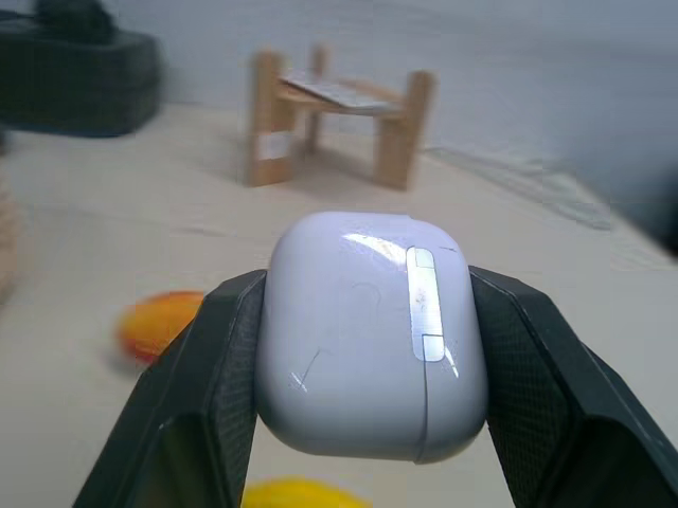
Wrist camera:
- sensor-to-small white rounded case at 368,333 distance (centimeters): 7.9
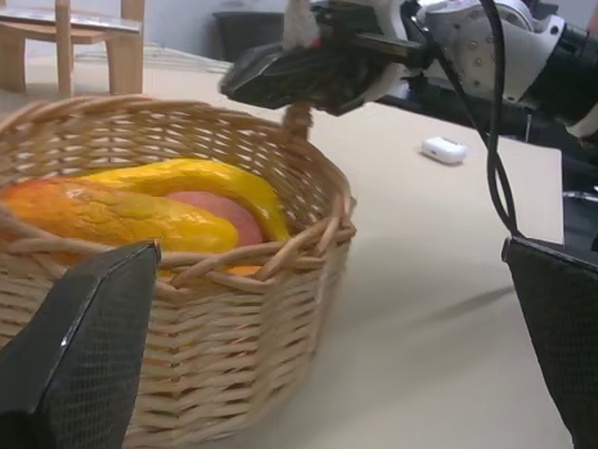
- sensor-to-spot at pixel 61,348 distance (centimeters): 6.1
